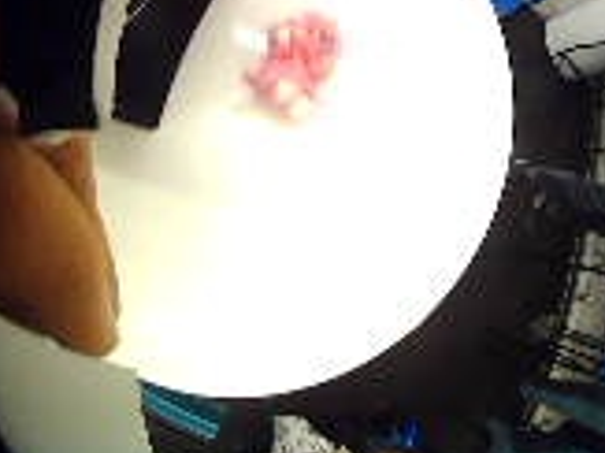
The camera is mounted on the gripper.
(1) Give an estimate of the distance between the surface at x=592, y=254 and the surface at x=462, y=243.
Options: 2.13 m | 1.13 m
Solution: 2.13 m
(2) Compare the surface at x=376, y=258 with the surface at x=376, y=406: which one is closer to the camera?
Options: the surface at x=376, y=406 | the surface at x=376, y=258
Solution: the surface at x=376, y=258
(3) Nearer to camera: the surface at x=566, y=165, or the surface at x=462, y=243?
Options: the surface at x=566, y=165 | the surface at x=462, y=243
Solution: the surface at x=462, y=243
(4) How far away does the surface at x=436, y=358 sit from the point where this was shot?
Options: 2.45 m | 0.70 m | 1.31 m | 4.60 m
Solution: 1.31 m
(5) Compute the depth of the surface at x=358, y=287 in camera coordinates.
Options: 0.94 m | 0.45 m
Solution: 0.45 m
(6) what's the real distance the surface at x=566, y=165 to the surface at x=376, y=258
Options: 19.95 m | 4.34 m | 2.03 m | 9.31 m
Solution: 2.03 m
